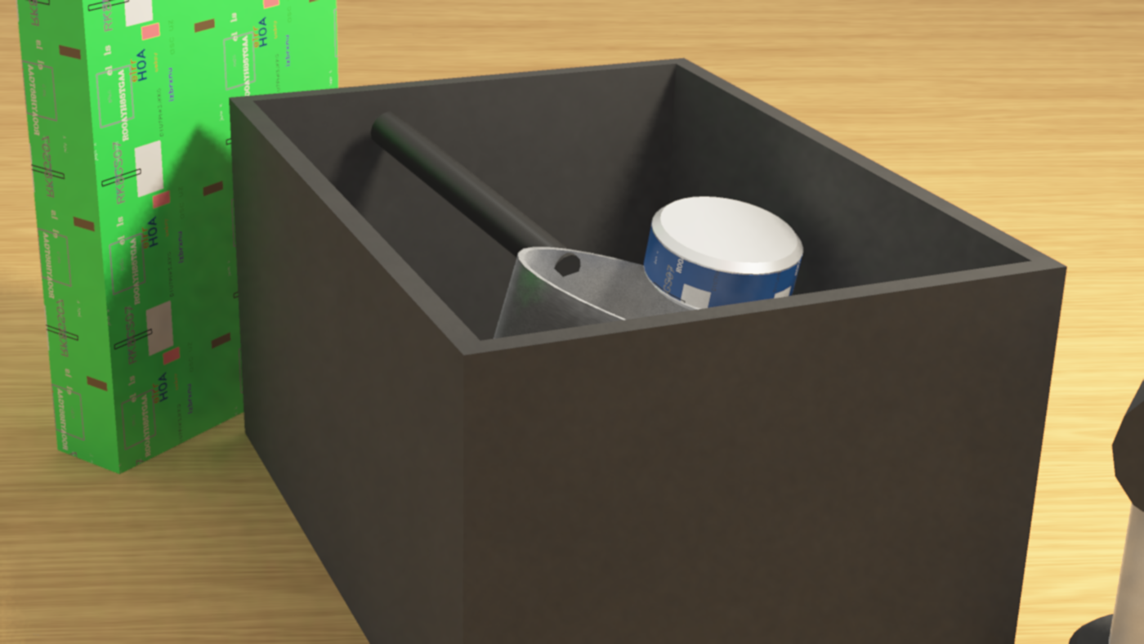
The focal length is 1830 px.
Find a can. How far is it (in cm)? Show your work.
Location: (721, 253)
Opposite edges: (644, 260), (798, 238)
Apparent size = √((798 - 644)² + (260 - 238)²) = 156 px
True size ≈ 8.6 cm
Distance from the camera = focal length · true size / apparent size = 1830 · 8.6 / 156 = 100.9 cm
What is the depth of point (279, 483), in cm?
109.2
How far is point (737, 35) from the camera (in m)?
2.167
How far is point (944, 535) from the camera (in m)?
0.889
